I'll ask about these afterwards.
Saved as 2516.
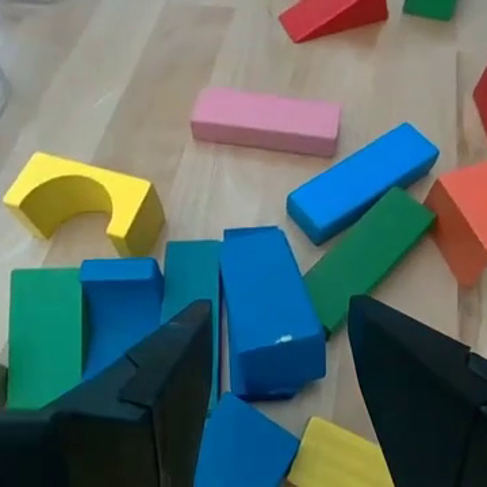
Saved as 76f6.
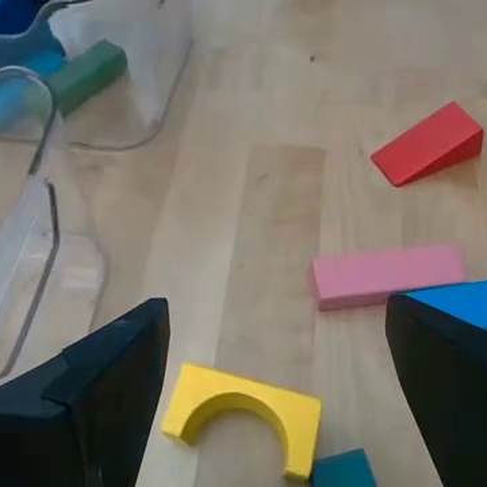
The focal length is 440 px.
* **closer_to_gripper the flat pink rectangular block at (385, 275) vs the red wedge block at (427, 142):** flat pink rectangular block
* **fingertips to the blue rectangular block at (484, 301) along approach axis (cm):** 9.0
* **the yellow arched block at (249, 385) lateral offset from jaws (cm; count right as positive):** -0.5
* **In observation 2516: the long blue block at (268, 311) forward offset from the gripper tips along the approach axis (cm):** 3.9
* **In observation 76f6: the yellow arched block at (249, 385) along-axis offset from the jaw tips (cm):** 5.0
